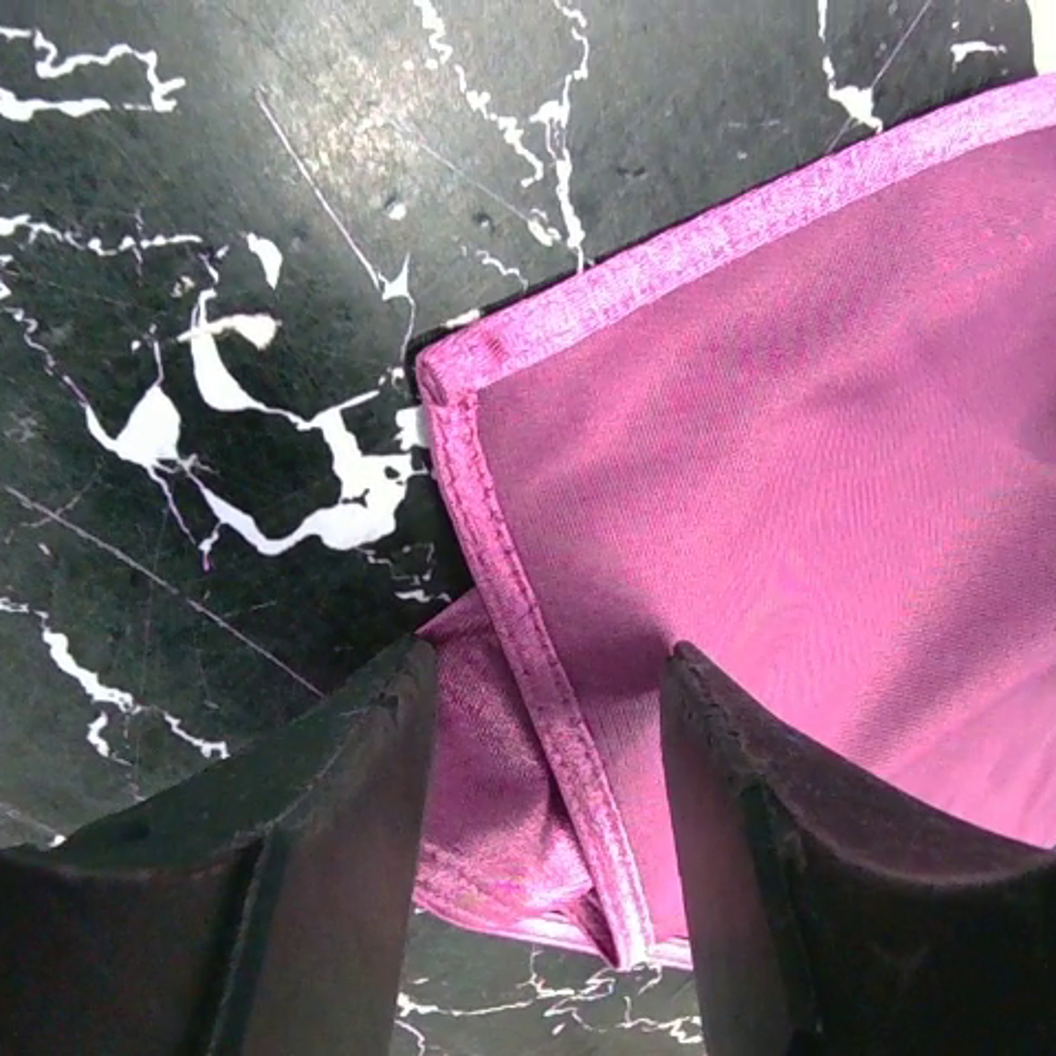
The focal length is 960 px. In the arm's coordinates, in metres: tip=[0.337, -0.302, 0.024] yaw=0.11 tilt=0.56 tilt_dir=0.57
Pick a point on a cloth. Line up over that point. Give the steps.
Cloth: at (1024, 412)
Spot straight below the gripper: (541, 650)
Offset right in the picture: about 0.099 m
Offset up in the picture: about 0.017 m
Picture right, in the arm's axes = (cos(yaw), sin(yaw)) = (cos(0.11), sin(0.11)) = (0.994, 0.110)
Picture up, in the arm's axes = (-sin(yaw), cos(yaw)) = (-0.110, 0.994)
Move = offset right * picture right + offset up * picture up = 0.099 * (0.994, 0.110) + 0.017 * (-0.110, 0.994) = (0.097, 0.028) m
New position = tip + move = (0.337, -0.302) + (0.097, 0.028) = (0.434, -0.274) m
Distance to move = sqrt(0.097^2 + 0.028^2) = 0.101 m
Lined up to begin with (within 0.02 m)? 0.101 >= 0.02, so no
